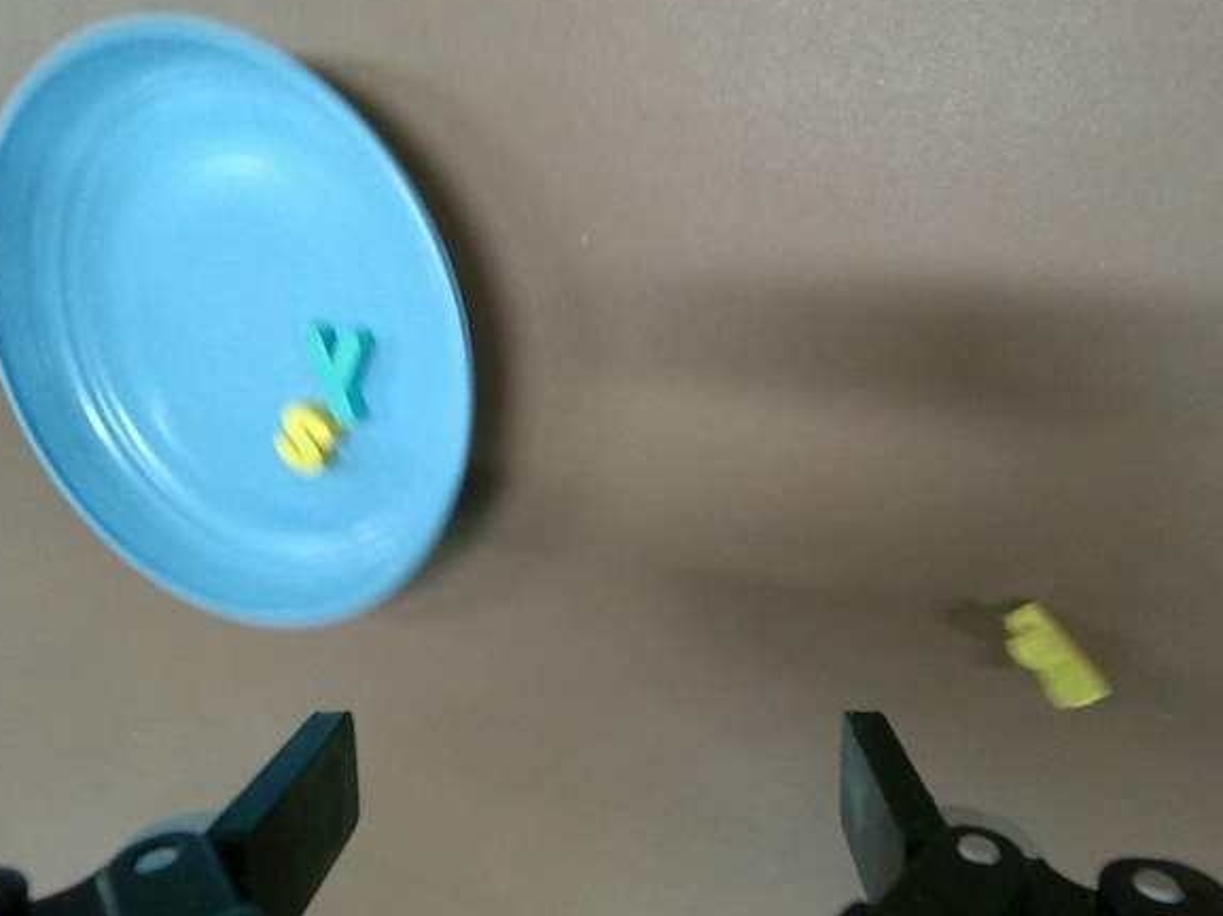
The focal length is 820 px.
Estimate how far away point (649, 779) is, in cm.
29.2
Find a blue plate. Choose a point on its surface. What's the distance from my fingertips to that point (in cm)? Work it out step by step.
Where the fingertips would meet: pixel (601, 729), depth: about 16.4 cm
Blue plate: pixel (223, 314), depth: about 28.5 cm
Forward = object depth - fingertip depth = 28.5 - 16.4 = 12.1 cm
Right of the fingertips: about -14.0 cm
Down from the fingertips: about -9.8 cm
Total distance = sqrt(forward^2 + right^2 + down^2) = sqrt(12.1^2 + (-14.0)^2 + (-9.8)^2) = 20.9 cm
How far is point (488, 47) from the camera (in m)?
0.24
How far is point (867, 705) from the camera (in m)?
0.26
